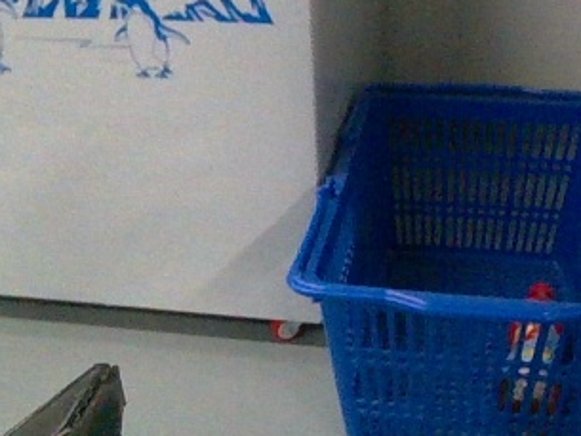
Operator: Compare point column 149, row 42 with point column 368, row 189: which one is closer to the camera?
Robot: Point column 149, row 42
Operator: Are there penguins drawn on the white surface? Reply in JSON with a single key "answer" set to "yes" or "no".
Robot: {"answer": "yes"}
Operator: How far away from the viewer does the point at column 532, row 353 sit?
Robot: 26.3 in
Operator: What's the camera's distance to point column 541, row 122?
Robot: 36.2 in
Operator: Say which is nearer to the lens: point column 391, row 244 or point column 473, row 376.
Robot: Point column 473, row 376
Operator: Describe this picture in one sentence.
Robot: A blue plastic shopping basket holding a colourful item with a red top stands beside a white cabinet decorated with blue penguin drawings, with a dark object at the lower left edge.
